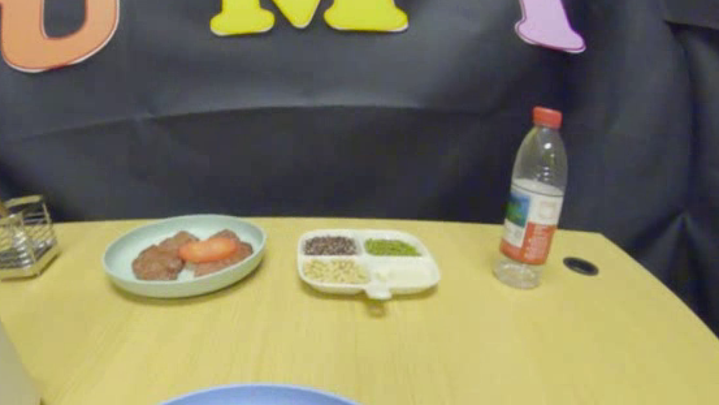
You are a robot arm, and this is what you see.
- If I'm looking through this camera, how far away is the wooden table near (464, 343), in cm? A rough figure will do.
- Roughly 37 centimetres from the viewpoint.
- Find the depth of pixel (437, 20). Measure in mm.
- Depth: 729 millimetres.
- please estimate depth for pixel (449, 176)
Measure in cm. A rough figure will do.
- The camera is 81 centimetres from pixel (449, 176).
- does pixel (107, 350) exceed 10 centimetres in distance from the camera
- yes
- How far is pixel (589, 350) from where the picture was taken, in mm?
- Looks like 365 millimetres.
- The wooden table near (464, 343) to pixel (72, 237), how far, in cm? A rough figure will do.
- I get 60 centimetres.
